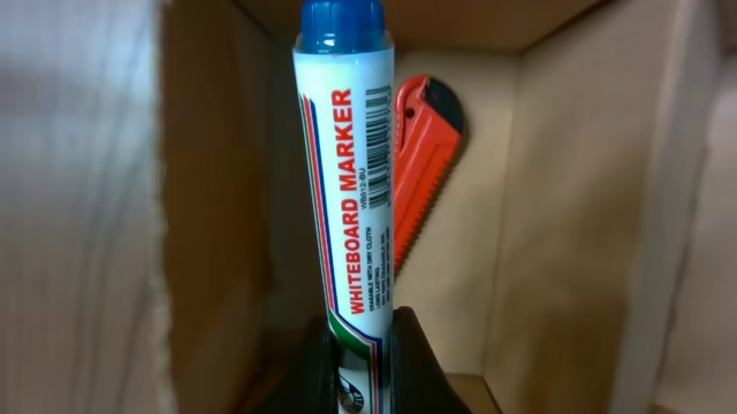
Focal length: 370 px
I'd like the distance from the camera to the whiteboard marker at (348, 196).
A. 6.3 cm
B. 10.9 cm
A
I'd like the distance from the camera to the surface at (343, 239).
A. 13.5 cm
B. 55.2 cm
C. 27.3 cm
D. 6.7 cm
D
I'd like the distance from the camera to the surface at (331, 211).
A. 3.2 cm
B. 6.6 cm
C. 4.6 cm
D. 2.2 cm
B
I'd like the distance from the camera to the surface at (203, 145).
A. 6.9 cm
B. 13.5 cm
B
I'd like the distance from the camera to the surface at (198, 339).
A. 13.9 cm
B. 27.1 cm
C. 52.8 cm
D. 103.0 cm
A
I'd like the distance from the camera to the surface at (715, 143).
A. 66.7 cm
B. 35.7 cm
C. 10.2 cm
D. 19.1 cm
D
